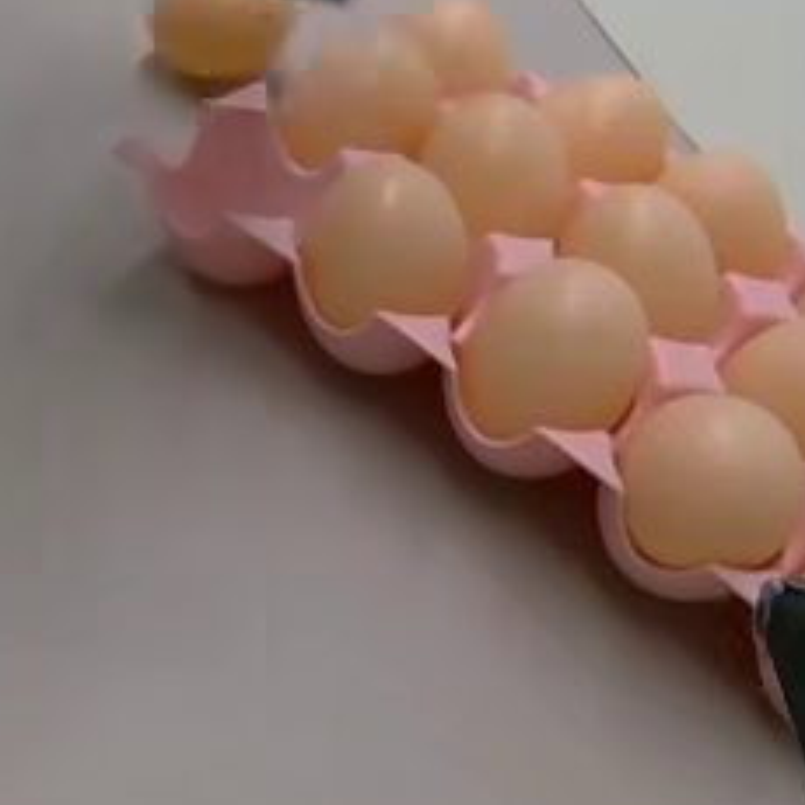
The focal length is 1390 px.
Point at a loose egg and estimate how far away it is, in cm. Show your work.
Pixel: (218, 19)
Edges: (154, 4), (275, 50)
Apparent span = √((275 − 154)² + (50 − 4)²) = 129 px
True span ≈ 3.7 cm
Depth = focal length × true span ÷ apparent span = 1390 × 3.7 ÷ 129 = 39.9 cm
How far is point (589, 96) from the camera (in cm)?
36.0
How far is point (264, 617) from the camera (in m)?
0.286
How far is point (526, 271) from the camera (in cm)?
31.7
